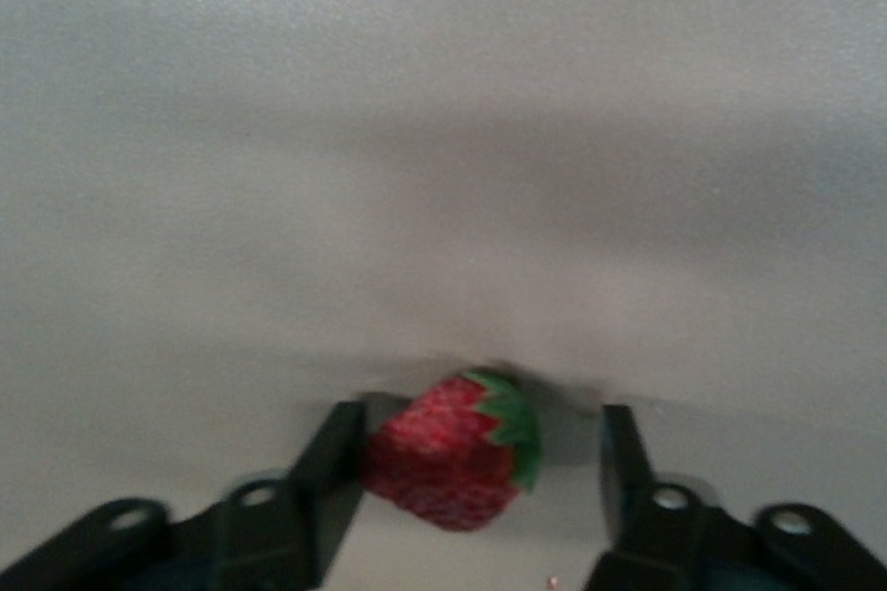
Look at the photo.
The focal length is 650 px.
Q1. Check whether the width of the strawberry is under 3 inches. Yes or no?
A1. Yes

